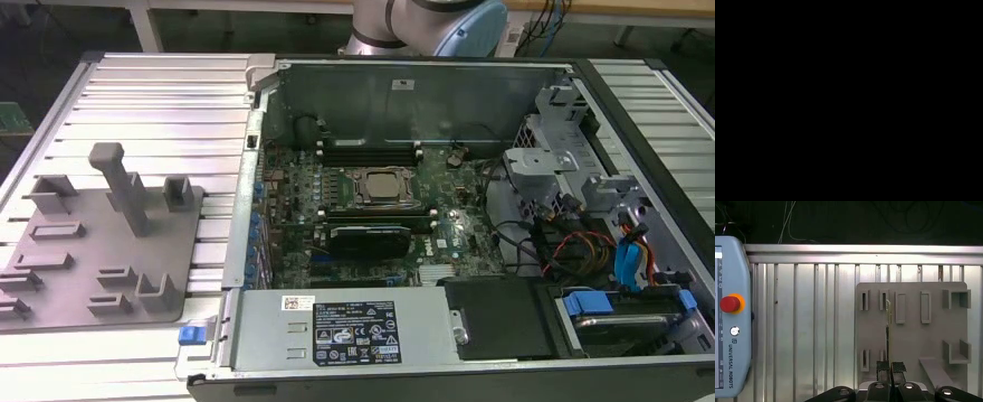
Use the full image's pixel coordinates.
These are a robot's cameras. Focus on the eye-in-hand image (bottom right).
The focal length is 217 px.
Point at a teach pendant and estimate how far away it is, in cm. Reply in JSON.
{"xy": [724, 318], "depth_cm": 38.8}
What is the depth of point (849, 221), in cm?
124.7
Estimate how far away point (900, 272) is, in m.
0.42
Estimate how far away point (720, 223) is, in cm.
126.1
